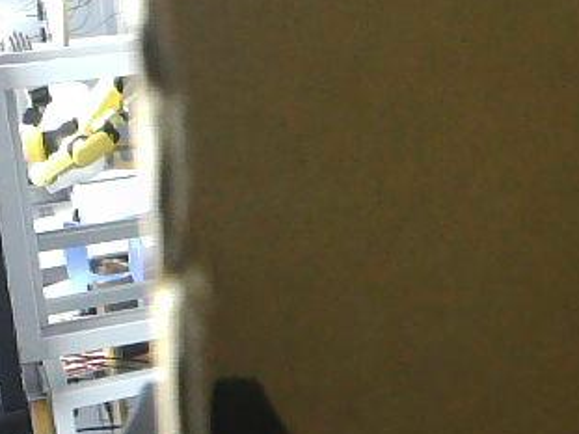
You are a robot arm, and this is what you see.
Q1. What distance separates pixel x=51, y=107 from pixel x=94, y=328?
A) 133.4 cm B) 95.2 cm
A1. A) 133.4 cm

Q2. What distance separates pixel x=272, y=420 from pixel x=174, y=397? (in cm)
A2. 1.2 cm

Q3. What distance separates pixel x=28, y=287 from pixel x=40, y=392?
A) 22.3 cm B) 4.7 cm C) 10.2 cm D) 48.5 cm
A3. A) 22.3 cm

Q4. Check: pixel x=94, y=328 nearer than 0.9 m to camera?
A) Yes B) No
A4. B) No

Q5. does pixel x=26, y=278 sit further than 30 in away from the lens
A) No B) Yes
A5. B) Yes

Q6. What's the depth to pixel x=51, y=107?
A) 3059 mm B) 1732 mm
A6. A) 3059 mm

